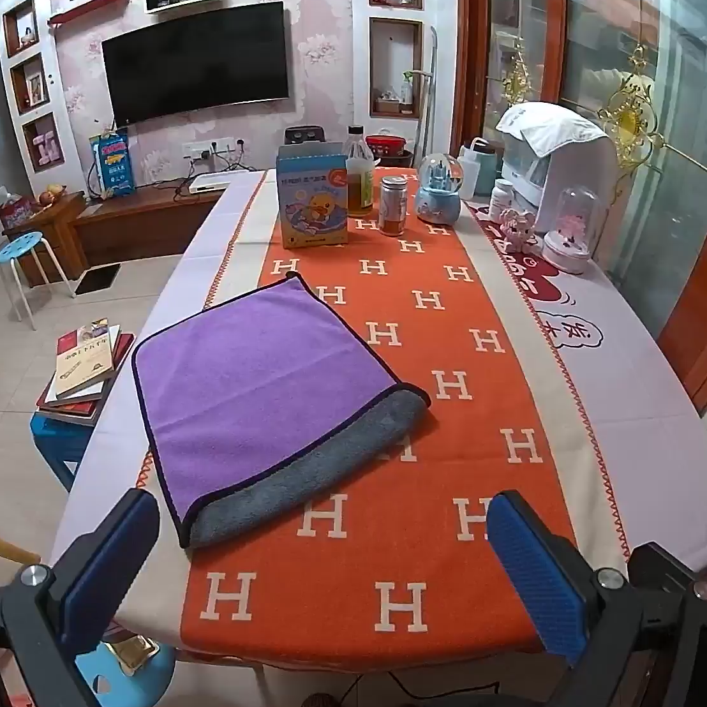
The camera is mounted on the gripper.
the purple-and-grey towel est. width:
1.0 ft
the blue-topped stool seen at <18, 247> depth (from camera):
5.2 ft
